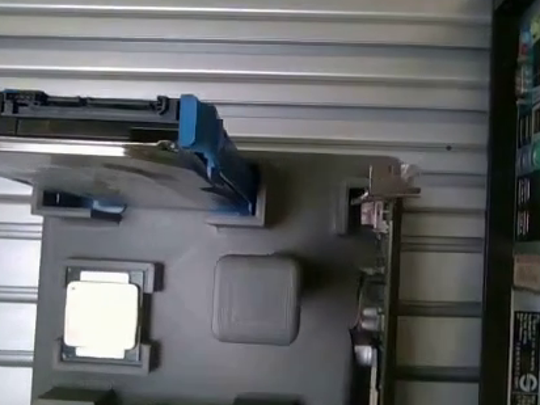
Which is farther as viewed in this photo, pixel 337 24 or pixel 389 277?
pixel 337 24

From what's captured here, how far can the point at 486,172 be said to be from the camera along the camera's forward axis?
29.5cm

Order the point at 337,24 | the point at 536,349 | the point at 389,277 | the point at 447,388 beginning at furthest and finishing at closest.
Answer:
the point at 337,24, the point at 447,388, the point at 536,349, the point at 389,277

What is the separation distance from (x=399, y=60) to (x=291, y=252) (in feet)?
0.445

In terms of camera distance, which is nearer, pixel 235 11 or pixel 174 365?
pixel 174 365

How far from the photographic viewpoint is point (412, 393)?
0.300 meters

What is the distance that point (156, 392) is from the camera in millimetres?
309

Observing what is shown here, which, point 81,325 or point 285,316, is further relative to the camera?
point 81,325

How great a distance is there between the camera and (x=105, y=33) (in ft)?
1.115

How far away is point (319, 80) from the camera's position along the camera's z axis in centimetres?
32.3

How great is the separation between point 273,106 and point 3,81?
0.570 ft

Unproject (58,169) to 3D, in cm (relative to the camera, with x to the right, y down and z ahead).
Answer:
(-8.0, -1.2, 20.4)

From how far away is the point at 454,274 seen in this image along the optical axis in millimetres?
304

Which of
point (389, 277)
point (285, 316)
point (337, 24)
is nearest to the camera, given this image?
point (285, 316)

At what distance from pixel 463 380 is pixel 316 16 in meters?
0.242

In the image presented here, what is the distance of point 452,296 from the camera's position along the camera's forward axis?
0.994 ft

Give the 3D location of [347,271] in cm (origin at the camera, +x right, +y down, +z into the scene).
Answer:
(4.7, 4.2, 30.5)

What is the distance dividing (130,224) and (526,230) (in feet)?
0.751

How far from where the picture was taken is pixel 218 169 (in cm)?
19.2

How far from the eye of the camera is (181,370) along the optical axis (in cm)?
30.9

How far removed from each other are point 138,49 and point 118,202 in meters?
0.101

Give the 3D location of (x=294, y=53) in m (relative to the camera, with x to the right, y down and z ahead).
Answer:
(0.016, -0.093, 0.326)

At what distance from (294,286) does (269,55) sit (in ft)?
0.650
